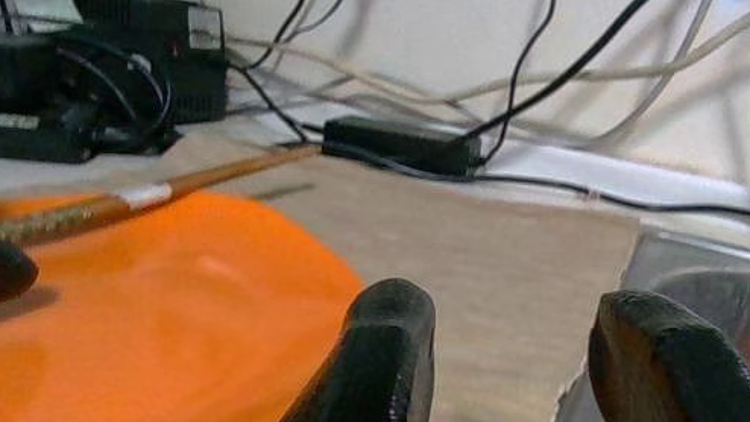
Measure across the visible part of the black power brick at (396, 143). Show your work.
Actual size: about 14.1 cm
Opposite edges: (324, 131), (478, 158)
Apparent size = sqrt((478 - 324)^2 + (158 - 131)^2) = 156 px
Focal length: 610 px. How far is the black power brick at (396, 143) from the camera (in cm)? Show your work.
Depth = focal length * actual size / apparent size = 610 * 14.1 / 156 = 55.1 cm
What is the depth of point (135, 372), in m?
0.182
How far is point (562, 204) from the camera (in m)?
0.496
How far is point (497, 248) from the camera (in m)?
0.361
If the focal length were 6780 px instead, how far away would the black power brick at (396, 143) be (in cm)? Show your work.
Depth = focal length * actual size / apparent size = 6780 * 14.1 / 156 = 612.8 cm
